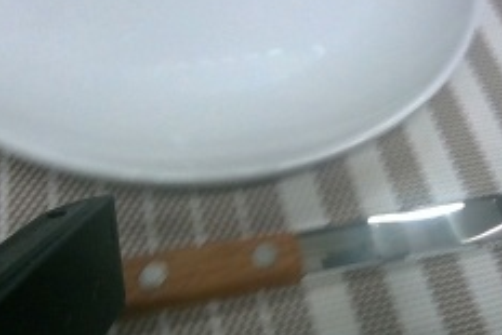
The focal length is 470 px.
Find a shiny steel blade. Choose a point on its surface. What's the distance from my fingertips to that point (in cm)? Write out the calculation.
Where the fingertips would meet: pixel (340, 230), depth ≈ 11.4 cm
Shiny steel blade: pixel (351, 249), depth ≈ 13.0 cm
Forward = object depth - fingertip depth = 13.0 - 11.4 = 1.6 cm
Right of the fingertips ≈ 0.4 cm
Down from the fingertips ≈ 0.6 cm
Distance = √(forward² + right² + down²) = √(1.6² + 0.4² + 0.6²) = 1.8 cm
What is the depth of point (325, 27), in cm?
16.8
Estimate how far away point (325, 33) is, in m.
0.167
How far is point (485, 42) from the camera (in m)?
0.176
